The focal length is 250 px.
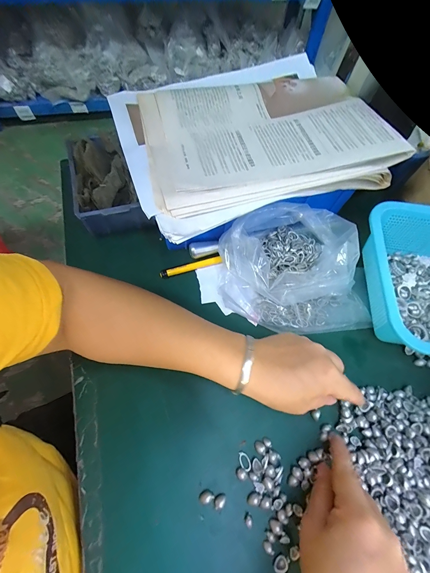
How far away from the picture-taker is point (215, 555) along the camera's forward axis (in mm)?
228

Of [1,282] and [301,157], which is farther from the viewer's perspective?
[301,157]

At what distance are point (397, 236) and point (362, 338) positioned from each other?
156 mm

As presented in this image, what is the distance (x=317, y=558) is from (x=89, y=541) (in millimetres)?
193

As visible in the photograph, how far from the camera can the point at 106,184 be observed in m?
0.335

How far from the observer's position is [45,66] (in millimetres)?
1506

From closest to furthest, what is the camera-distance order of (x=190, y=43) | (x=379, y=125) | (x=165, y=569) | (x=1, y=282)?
1. (x=1, y=282)
2. (x=165, y=569)
3. (x=379, y=125)
4. (x=190, y=43)

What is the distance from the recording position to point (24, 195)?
61.74 inches

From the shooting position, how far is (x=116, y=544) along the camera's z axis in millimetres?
225

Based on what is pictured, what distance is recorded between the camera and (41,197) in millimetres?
1476

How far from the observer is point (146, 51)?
46.99 inches

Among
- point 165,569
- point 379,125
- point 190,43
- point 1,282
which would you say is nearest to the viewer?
point 1,282

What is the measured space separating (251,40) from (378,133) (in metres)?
1.511

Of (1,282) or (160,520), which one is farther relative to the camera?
(160,520)

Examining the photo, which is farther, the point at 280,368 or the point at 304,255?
the point at 304,255

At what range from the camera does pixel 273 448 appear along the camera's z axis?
262 millimetres

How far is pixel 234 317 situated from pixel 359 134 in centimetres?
25.6

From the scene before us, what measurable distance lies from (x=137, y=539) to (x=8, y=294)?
24.0 centimetres

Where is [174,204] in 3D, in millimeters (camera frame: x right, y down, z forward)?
(-41, -83, 256)

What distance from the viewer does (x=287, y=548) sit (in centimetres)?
23.0

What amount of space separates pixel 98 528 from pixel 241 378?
0.613 feet

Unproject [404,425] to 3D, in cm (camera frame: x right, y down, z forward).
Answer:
(20.1, 14.7, 26.7)

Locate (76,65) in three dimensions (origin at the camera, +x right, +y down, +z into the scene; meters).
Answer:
(-0.733, -1.171, 1.339)
